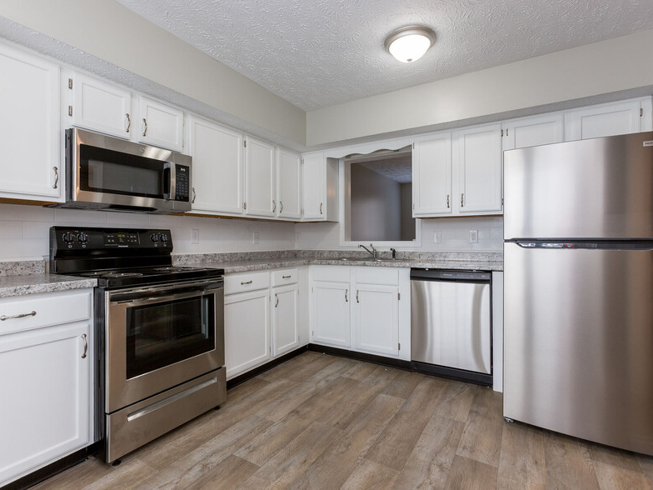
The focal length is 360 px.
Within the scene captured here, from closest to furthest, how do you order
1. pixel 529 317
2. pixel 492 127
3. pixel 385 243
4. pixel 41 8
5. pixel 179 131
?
pixel 41 8 → pixel 529 317 → pixel 179 131 → pixel 492 127 → pixel 385 243

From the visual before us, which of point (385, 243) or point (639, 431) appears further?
point (385, 243)

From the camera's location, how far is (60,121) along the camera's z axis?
6.16 ft

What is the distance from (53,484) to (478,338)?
106 inches

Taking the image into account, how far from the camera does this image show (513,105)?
2741 millimetres

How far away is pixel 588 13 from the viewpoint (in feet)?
7.06

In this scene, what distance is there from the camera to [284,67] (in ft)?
8.97

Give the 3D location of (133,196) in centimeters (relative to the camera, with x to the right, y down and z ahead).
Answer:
(-120, -30, 219)

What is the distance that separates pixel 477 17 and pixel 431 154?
123cm

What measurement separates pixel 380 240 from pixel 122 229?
252 centimetres

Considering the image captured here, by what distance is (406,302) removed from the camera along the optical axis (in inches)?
120

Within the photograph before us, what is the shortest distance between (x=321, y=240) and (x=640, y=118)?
2.89 metres

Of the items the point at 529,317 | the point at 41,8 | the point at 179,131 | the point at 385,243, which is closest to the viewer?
the point at 41,8

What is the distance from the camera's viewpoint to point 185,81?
7.74 ft

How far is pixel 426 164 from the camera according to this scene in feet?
10.8

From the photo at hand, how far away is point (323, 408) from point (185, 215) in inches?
72.6

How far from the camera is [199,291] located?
2.21m

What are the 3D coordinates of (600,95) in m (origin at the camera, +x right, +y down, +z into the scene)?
(1.86, -1.02, 2.49)

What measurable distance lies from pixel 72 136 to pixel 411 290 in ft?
8.37

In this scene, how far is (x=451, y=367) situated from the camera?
2862 millimetres

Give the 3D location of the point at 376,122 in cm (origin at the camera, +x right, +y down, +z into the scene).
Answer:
(45, -112, 330)

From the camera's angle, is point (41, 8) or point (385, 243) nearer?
point (41, 8)
